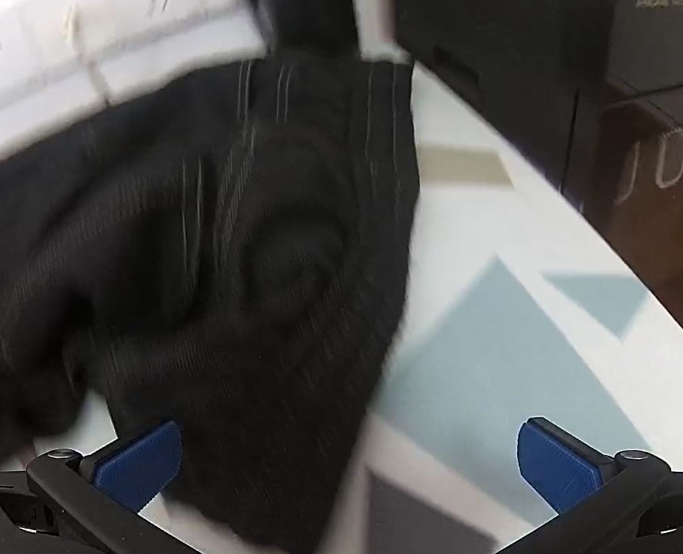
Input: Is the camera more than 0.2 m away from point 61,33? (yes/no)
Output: Yes
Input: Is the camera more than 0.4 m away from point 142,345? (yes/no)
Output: No
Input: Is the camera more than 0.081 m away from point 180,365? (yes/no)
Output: Yes
